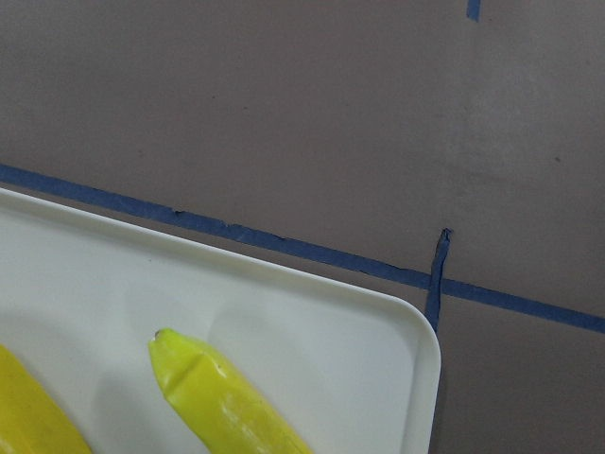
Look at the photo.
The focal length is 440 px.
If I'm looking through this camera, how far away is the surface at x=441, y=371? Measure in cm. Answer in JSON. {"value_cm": 26.1}
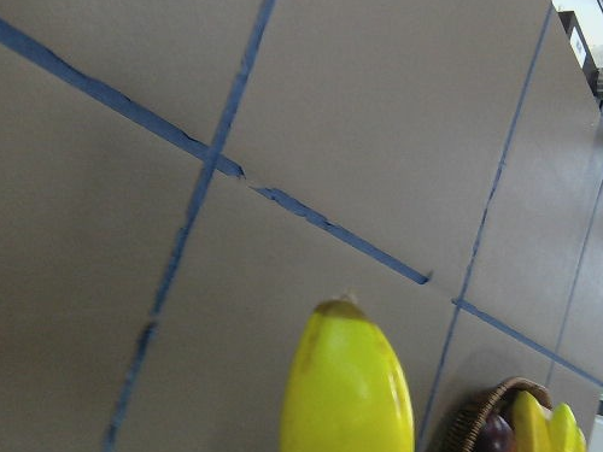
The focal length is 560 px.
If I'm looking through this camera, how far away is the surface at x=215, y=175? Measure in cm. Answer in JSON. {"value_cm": 36.1}
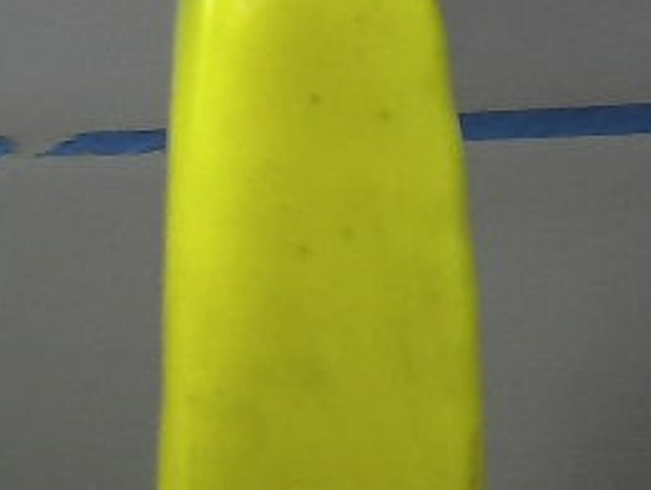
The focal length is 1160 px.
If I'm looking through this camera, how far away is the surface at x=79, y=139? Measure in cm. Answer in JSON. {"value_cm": 47.6}
